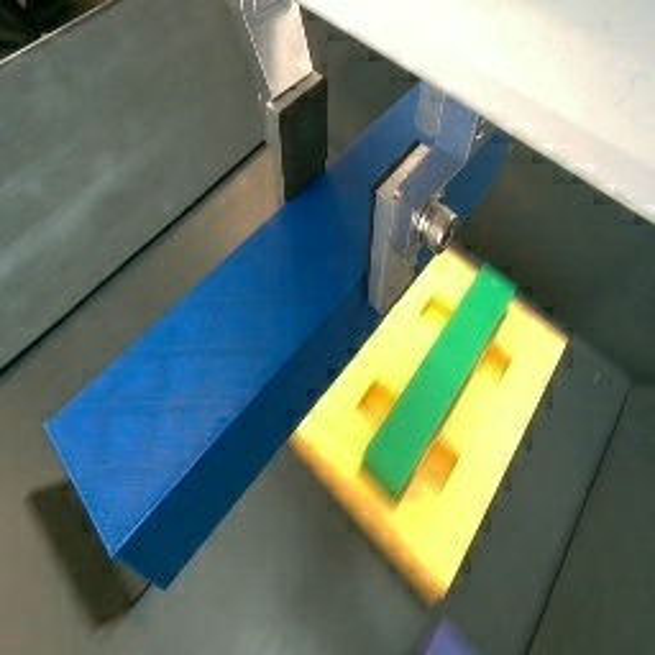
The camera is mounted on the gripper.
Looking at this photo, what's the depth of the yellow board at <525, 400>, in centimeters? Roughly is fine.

37 centimeters.

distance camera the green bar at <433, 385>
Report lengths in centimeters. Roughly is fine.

35 centimeters.

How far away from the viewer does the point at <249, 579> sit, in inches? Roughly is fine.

14 inches.

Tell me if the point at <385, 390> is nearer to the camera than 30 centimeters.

No.

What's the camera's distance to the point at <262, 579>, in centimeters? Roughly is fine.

36 centimeters.

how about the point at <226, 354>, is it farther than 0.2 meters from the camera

No.

